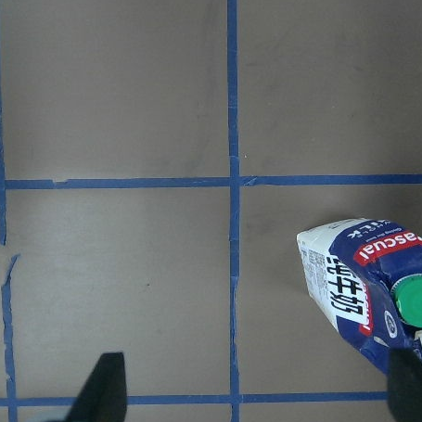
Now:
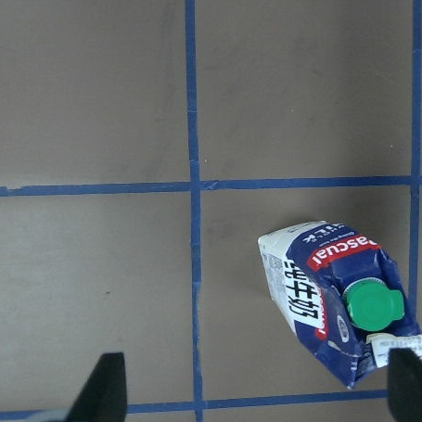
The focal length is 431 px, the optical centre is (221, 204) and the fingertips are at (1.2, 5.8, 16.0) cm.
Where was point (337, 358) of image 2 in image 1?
[384, 354]
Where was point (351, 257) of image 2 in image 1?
[400, 253]
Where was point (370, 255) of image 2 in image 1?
[419, 251]
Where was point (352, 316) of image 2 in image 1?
[401, 312]
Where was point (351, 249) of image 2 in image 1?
[400, 245]
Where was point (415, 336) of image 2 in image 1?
out of view
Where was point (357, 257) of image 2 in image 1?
[406, 253]
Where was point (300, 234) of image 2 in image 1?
[343, 229]
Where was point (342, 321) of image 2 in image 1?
[390, 316]
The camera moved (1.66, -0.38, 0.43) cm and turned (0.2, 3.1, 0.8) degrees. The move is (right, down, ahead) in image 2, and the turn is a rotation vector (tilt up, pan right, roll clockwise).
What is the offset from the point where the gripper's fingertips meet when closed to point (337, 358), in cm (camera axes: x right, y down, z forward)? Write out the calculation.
In image 1: (384, 354)
Lens distortion: small
With the camera's turn undone = (384, 354) rotated by (-0.2, -3.1, -0.8) degrees = (360, 351)
Disparity in x = 360 - 337 = 23 px
Pixels from centre = 360 - 221 = 139 px
Depth = (focal length * move right - pixels from centre * move ahead) / disparity = (431 * 1.66 - 139 * 0.43) / 23 = (715.46 - 59.77) / 23 = 655.69 / 23 = 28.5 cm
Right of the camera = (x - centre x) * depth / focal length = (337 - 221) * 28.5 / 431 = 7.7 cm
Down from the camera = (y - centre y) * depth / focal length = (358 - 204) * 28.5 / 431 = 10.2 cm
From the fingertips = (right, down, depth) - fingertips = (7.7, 10.2, 28.5) - (1.2, 5.8, 16.0) = (6.5, 4.4, 12.5) cm
Between the fingers? no
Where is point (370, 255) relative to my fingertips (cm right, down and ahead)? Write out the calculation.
In image 1: (419, 251)
Lens distortion: small
With the camera's turn undone = (419, 251) rotated by (-0.2, -3.1, -0.8) degrees = (392, 249)
Disparity in x = 392 - 370 = 22 px
Pixels from centre = 392 - 221 = 171 px
Depth = (focal length * move right - pixels from centre * move ahead) / disparity = (431 * 1.66 - 171 * 0.43) / 22 = (715.46 - 73.53) / 22 = 641.93 / 22 = 29.2 cm
Right of the camera = (x - centre x) * depth / focal length = (370 - 221) * 29.2 / 431 = 10.1 cm
Down from the camera = (y - centre y) * depth / focal length = (255 - 204) * 29.2 / 431 = 3.5 cm
From the fingertips = (right, down, depth) - fingertips = (10.1, 3.5, 29.2) - (1.2, 5.8, 16.0) = (8.9, -2.3, 13.2) cm
Between the fingers? no
